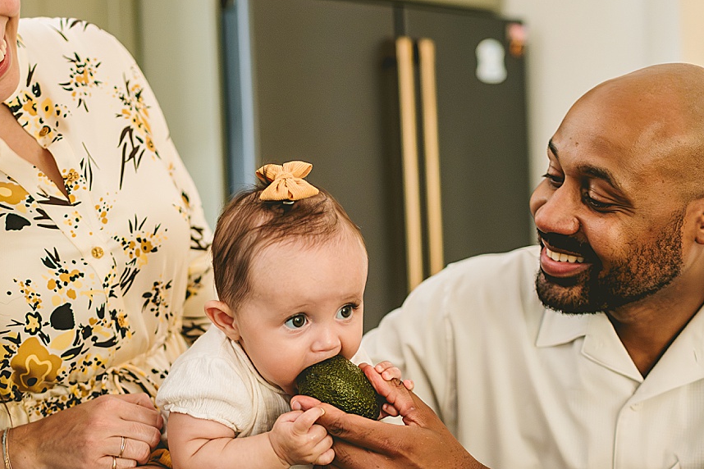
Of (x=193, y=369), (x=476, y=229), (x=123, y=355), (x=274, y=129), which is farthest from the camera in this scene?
(x=476, y=229)

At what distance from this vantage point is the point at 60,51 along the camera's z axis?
1417 millimetres

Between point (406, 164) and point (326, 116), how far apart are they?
34 cm

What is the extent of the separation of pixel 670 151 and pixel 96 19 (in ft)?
7.18

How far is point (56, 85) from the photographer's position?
136 centimetres

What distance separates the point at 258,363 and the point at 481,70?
2.50 m

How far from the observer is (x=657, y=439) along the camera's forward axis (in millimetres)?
1431

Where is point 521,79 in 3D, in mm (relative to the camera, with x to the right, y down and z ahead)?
(655, -601, 3578)

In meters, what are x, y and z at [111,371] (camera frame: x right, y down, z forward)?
(-0.37, 0.21, 1.31)

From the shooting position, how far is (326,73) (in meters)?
2.97

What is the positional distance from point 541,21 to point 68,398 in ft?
9.44

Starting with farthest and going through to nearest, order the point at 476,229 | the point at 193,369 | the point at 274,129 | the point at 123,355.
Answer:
1. the point at 476,229
2. the point at 274,129
3. the point at 123,355
4. the point at 193,369

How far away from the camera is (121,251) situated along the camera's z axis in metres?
1.31

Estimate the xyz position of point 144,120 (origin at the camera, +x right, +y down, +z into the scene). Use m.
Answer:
(-0.35, -0.19, 1.49)

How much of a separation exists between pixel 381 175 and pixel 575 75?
3.13ft

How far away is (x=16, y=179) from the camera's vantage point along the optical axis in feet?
4.00

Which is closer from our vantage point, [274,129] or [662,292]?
[662,292]

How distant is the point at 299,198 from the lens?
3.69ft

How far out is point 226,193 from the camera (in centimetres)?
285

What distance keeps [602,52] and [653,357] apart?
221 centimetres

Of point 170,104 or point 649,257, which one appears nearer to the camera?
point 649,257

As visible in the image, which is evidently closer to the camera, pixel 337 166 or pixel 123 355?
pixel 123 355

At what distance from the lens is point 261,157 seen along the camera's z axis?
279 cm
